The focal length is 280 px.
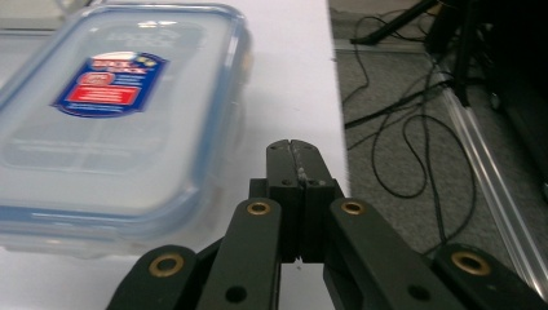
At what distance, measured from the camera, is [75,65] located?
0.186 m

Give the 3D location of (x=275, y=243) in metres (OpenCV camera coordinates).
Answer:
(0.001, 0.019, 0.061)

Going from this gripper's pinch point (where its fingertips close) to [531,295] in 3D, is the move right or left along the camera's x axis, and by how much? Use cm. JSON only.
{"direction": "right", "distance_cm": 3.8}

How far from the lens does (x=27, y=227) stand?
0.126m

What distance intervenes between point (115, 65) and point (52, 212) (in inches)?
4.04

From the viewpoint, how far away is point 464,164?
971mm

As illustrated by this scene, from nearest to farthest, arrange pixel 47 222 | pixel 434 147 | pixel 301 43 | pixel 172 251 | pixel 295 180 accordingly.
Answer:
pixel 172 251 → pixel 295 180 → pixel 47 222 → pixel 301 43 → pixel 434 147

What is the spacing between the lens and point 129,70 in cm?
18.0

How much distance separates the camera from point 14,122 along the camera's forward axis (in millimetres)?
159

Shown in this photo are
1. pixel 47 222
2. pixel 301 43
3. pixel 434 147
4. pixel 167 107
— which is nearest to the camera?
pixel 47 222

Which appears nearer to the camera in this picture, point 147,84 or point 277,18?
point 147,84

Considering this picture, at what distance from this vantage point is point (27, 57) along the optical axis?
19.8 centimetres

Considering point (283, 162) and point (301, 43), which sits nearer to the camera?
point (283, 162)

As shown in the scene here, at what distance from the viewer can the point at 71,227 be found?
125 millimetres

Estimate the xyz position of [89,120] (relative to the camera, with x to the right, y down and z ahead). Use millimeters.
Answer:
(-103, -19, 157)

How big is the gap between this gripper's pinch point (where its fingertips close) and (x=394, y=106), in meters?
1.117

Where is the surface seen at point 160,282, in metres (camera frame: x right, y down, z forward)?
(-0.021, 0.024, 0.053)

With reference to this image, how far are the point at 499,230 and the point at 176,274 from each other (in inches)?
42.51

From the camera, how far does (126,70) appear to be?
0.591 feet

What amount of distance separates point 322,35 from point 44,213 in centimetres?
21.0

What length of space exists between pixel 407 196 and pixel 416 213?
59 millimetres

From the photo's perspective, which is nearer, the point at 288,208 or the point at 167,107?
the point at 288,208

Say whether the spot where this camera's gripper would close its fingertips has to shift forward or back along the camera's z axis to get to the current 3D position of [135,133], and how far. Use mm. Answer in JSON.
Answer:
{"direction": "forward", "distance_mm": 39}

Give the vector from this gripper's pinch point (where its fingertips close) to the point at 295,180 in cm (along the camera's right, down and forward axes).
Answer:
(-0.2, 0.1, -2.9)

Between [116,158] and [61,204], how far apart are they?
1.23 inches

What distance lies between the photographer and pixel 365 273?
5.5 cm

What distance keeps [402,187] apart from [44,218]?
969 mm
